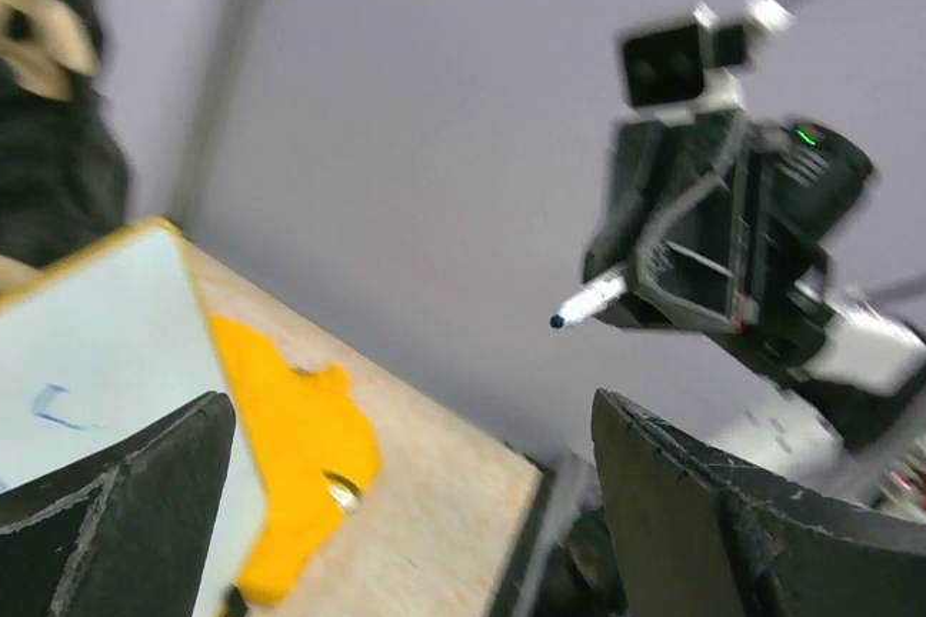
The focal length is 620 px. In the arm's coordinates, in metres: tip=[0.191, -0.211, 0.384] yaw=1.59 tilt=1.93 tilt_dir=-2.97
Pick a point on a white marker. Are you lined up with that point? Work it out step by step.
White marker: at (603, 289)
Where the gripper would land if lowered vertically: below the image
Gap right in the image ≈ 0.063 m
Gap up in the image ≈ 0.075 m
Image right, in the arm's axes = (cos(yaw), sin(yaw)) = (cos(1.59), sin(1.59)) = (-0.019, 1.000)
Image up, in the arm's axes = (-sin(yaw), cos(yaw)) = (-1.000, -0.019)
Move = gap right × image right + gap up × image up = 0.063 × (-0.019, 1.000) + 0.075 × (-1.000, -0.019) = (-0.076, 0.062) m
Goal = tip + move = (0.191, -0.211) + (-0.076, 0.062) = (0.115, -0.149) m
Length of the move = √((-0.076)² + 0.062²) = 0.098 m
Lined up (within 0.02 m)? 0.098 ≥ 0.02, so no
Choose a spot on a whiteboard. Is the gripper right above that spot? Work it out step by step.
Whiteboard: at (45, 374)
Where the gripper would land if lowered vertically: below the image
Gap right in the image ≈ -0.149 m
Gap up in the image ≈ 0.155 m
Image right, in the arm's axes = (cos(yaw), sin(yaw)) = (cos(1.59), sin(1.59)) = (-0.019, 1.000)
Image up, in the arm's axes = (-sin(yaw), cos(yaw)) = (-1.000, -0.019)
Move = gap right × image right + gap up × image up = -0.149 × (-0.019, 1.000) + 0.155 × (-1.000, -0.019) = (-0.152, -0.152) m
Goal = tip + move = (0.191, -0.211) + (-0.152, -0.152) = (0.039, -0.363) m
Length of the move = √((-0.152)² + (-0.152)²) = 0.215 m
Lined up (within 0.02 m)? 0.215 ≥ 0.02, so no
